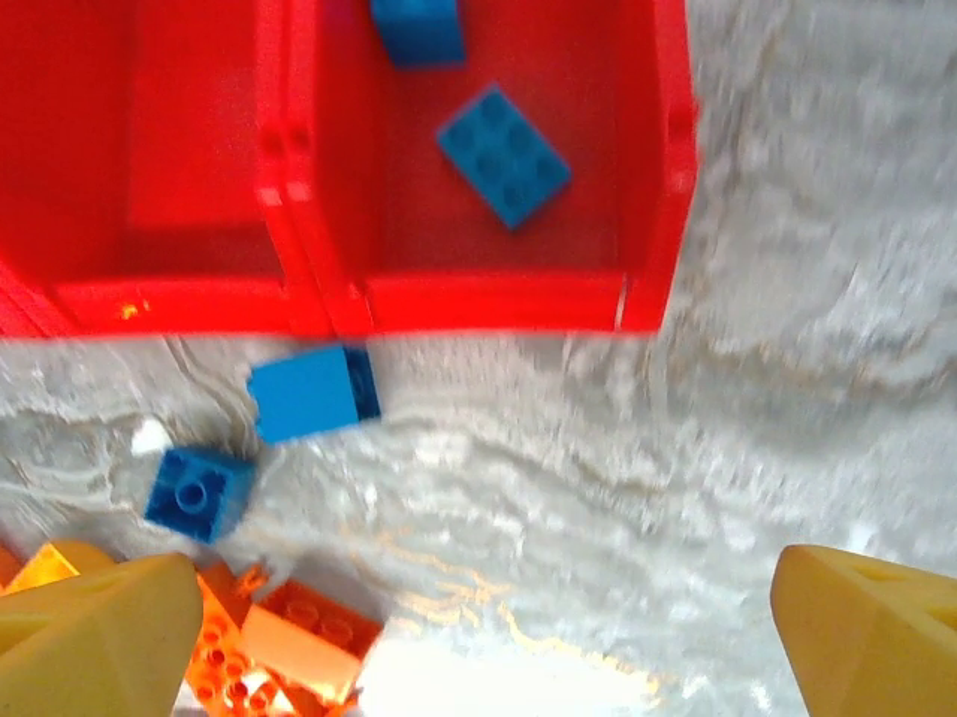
Q1. Relative to the gripper's current aim, how far over and up or down is the blue lego brick at pixel (x=506, y=160)? No need to be exact.
A1. Aiming the tool tip at the blue lego brick at pixel (x=506, y=160) without moving forward requires 10 mm right and 45 mm up.

Q2. What forward advance puts the fingertips level with the blue lego brick at pixel (x=506, y=160)? No need to be exact.
A2. Measured along the approach axis, the fingertips are short of the blue lego brick at pixel (x=506, y=160) by 169 mm.

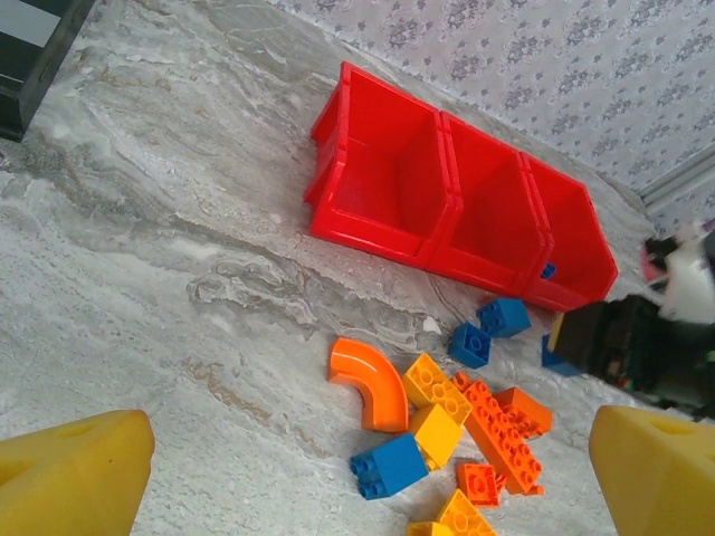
Q3. Relative to the gripper's current aim, how far over and up or down is the blue block at pixel (x=393, y=466)? No need to be exact.
A3. Aiming the tool tip at the blue block at pixel (x=393, y=466) without moving forward requires 19 mm right and 183 mm down.

Q4. What forward advance puts the fingertips level with the orange curved brick at pixel (x=355, y=365)? No need to be exact.
A4. Measured along the approach axis, the fingertips are short of the orange curved brick at pixel (x=355, y=365) by 212 mm.

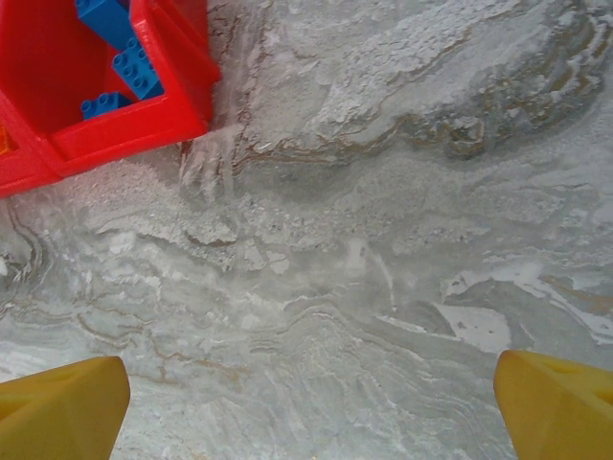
Q5. Relative to the gripper's current aim, how far over and up or down is the red tray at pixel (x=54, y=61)? No need to be exact.
A5. Aiming the tool tip at the red tray without moving forward requires 183 mm left and 68 mm up.

Q6. What forward advance puts the fingertips level with the red tray? No need to be exact.
A6. Measured along the approach axis, the fingertips are short of the red tray by 225 mm.

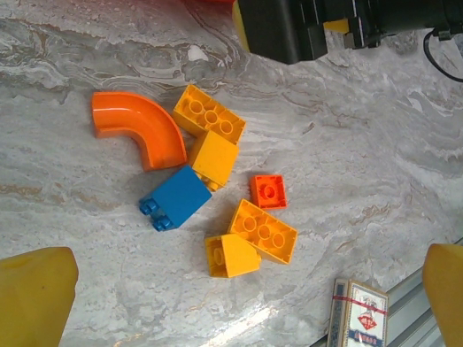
Q7. What forward advance puts the fingertips level with the blue brick at pixel (x=171, y=204)? No need to be exact.
A7. Measured along the approach axis, the fingertips are short of the blue brick at pixel (x=171, y=204) by 136 mm.

